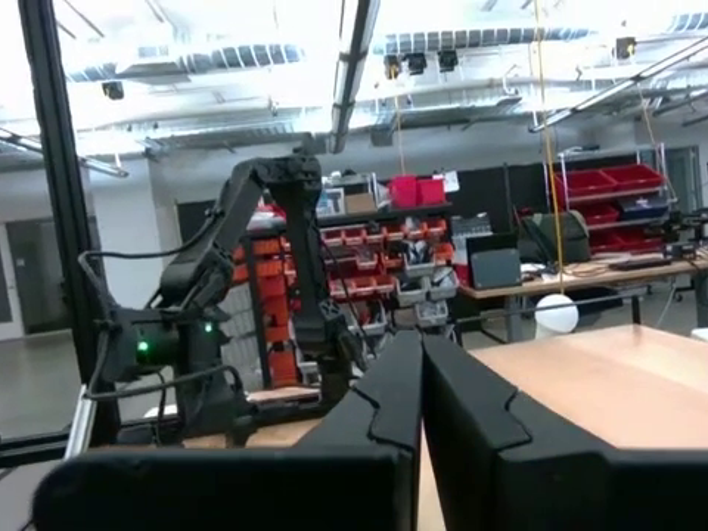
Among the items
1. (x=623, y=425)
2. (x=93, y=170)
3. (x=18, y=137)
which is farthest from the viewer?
(x=93, y=170)

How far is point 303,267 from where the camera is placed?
0.744 metres

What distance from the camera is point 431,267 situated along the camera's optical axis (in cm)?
234.8

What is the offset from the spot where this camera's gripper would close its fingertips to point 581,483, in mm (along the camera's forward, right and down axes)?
(-72, 3, -2)

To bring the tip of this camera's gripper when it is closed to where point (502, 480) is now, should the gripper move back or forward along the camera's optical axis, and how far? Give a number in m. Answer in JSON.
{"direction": "back", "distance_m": 0.055}

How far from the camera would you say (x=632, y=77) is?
14.170ft

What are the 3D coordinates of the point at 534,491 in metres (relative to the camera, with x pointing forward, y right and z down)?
(0.046, 0.018, 0.022)

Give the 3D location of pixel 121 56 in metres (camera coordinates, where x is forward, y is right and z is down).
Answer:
(3.516, -1.687, -1.519)

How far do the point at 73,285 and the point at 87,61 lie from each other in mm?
3527

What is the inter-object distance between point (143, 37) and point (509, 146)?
3.337 m

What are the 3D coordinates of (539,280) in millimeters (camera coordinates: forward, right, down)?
(2298, 908, 76)

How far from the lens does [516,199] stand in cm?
466.8

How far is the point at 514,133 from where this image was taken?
15.453 feet

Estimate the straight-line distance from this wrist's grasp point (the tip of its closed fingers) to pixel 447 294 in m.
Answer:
2.232

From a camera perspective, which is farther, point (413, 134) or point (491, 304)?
point (413, 134)

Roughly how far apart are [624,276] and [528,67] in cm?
274.2

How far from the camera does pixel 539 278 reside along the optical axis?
2369mm

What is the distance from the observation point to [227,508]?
0.035m

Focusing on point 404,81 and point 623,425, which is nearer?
point 623,425

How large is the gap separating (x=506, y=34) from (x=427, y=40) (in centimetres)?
61.4

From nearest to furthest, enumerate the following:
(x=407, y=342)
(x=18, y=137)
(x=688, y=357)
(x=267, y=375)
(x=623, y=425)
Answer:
(x=407, y=342), (x=623, y=425), (x=688, y=357), (x=267, y=375), (x=18, y=137)

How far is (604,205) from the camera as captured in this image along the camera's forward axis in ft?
13.788

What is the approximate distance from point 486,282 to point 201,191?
3415mm

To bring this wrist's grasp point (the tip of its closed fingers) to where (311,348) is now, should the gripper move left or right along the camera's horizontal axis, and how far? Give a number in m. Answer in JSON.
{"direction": "left", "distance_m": 0.081}

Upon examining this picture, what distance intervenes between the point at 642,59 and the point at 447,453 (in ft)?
17.537

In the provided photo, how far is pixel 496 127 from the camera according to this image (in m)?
4.714

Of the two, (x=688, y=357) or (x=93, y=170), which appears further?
(x=93, y=170)
